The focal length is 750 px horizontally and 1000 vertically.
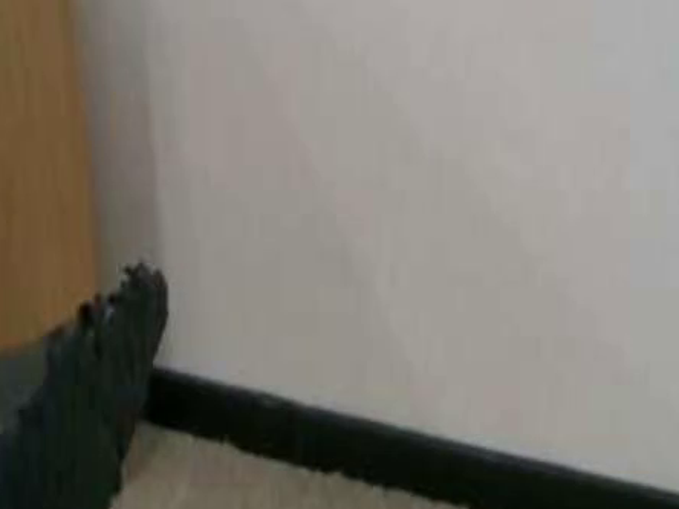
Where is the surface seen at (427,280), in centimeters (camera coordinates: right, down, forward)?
(7.5, 1.7, 61.8)

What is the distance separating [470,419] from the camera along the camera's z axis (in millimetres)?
638

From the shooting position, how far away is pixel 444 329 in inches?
24.57

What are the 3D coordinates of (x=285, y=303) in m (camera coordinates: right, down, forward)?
(-0.047, 0.033, 0.674)

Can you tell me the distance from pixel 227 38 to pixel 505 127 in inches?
9.22

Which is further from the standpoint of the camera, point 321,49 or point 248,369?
point 248,369

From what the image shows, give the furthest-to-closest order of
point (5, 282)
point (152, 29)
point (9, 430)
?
point (152, 29)
point (5, 282)
point (9, 430)

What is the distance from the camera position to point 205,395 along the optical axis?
0.722 m

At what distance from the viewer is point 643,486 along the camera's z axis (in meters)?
0.597

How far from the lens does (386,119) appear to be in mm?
596

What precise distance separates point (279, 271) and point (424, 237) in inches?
5.40

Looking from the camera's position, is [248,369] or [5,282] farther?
[248,369]

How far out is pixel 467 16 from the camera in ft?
1.814

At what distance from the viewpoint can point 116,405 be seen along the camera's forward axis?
0.341ft

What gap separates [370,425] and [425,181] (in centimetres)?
18.1

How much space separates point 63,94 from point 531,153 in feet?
1.154

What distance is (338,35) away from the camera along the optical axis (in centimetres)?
59.2

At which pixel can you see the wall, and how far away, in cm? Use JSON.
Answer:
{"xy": [594, 57], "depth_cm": 52.8}
